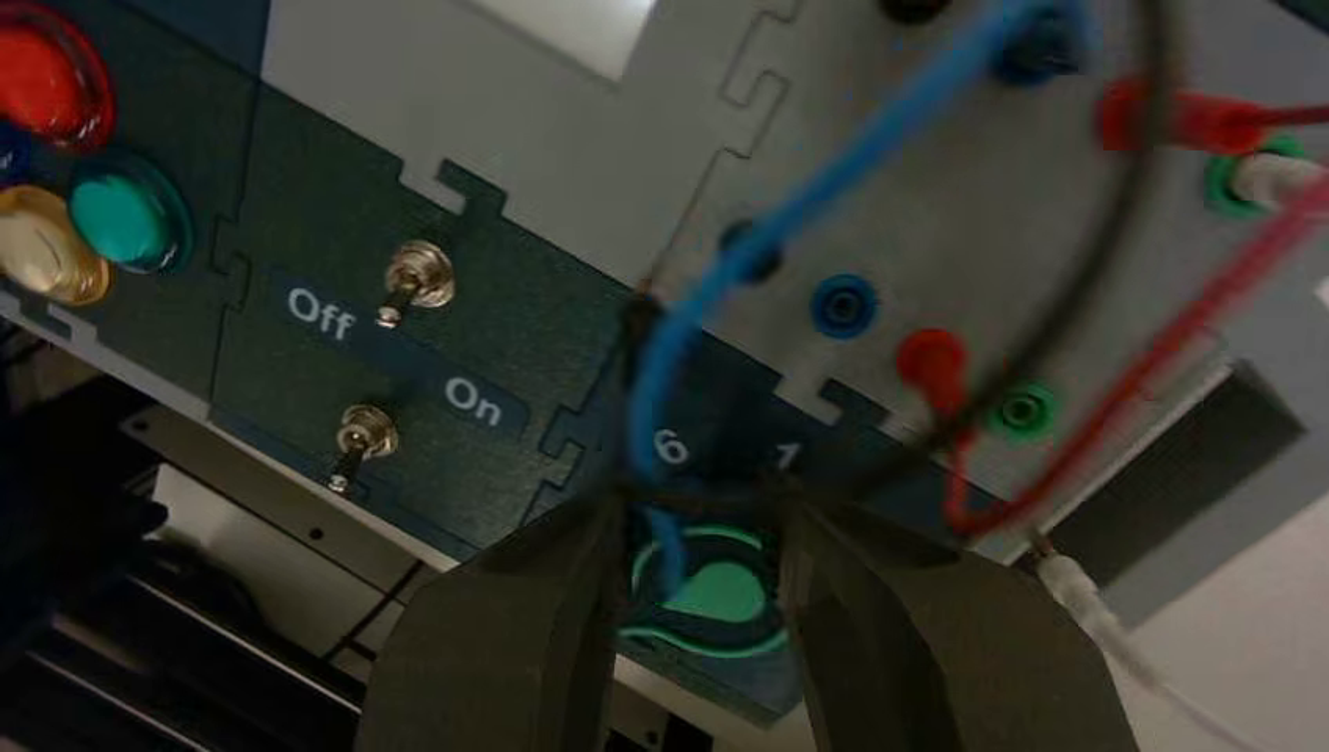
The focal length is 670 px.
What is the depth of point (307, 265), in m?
0.170
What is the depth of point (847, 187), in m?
0.131
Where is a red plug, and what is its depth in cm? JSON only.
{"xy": [930, 356], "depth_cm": 14.2}
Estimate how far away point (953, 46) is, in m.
0.119
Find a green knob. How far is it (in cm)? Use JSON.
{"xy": [713, 596], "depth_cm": 16.1}
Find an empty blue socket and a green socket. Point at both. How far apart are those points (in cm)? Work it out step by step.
Empty blue socket: pixel (843, 304), depth: about 14.4 cm
Green socket: pixel (1024, 411), depth: about 14.6 cm
Difference across the image: about 4.6 cm
Depth difference = 14.6 - 14.4 = 0.2 cm
Distance = sqrt(difference across the image^2 + depth difference^2) = sqrt(4.6^2 + 0.2^2) = 4.6 cm
